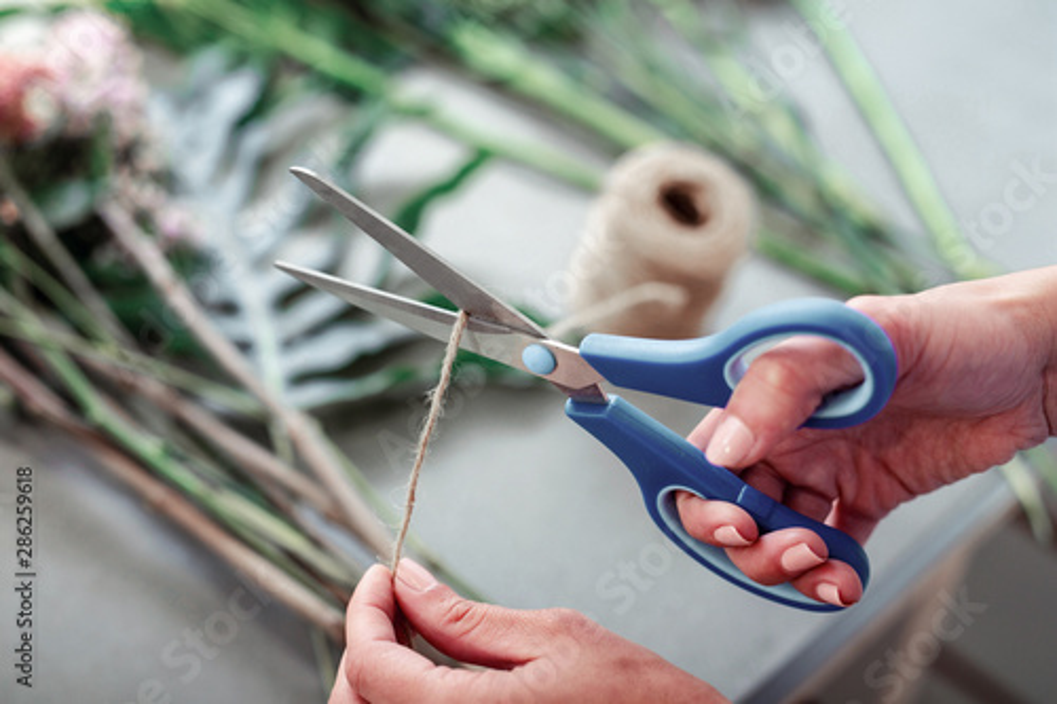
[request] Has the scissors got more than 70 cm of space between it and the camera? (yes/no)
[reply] No.
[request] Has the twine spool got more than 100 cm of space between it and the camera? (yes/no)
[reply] No.
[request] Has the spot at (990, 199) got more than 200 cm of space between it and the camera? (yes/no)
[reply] No.
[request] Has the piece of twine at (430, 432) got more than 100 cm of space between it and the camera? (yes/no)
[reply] No.
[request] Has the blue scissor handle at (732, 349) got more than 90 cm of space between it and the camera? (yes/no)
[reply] No.
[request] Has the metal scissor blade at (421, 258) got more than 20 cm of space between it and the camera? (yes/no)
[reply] Yes.
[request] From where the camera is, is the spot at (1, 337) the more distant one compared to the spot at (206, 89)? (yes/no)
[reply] No.
